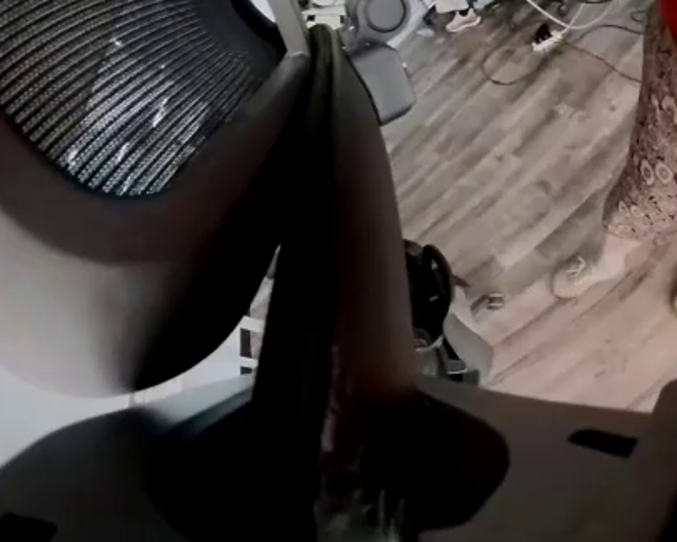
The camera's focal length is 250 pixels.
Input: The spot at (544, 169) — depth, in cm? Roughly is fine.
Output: Around 83 cm.
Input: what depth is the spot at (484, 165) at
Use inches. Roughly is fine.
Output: Around 41 in.
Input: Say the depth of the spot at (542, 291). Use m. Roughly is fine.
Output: Around 0.75 m.
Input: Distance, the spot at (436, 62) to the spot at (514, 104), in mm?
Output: Around 903 mm.
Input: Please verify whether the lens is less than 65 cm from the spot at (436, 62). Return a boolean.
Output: False
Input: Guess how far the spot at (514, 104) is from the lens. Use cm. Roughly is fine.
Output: Around 98 cm.
